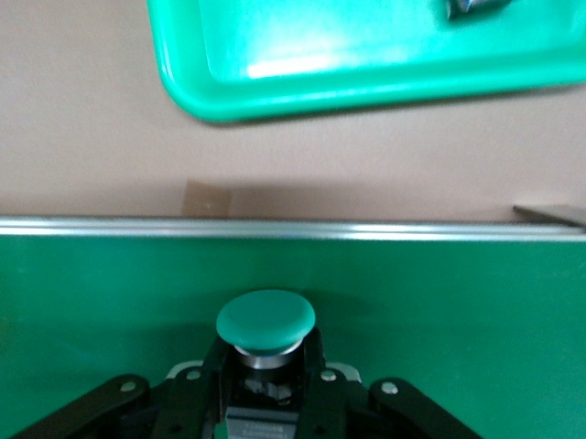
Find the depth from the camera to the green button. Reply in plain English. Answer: The camera is 138 millimeters from the green button.
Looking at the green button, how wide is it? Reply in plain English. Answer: Somewhere near 38 millimeters.
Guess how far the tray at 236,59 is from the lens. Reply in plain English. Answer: It's 202 millimeters away.
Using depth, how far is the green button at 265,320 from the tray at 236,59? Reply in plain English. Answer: Best guess: 148 millimeters.
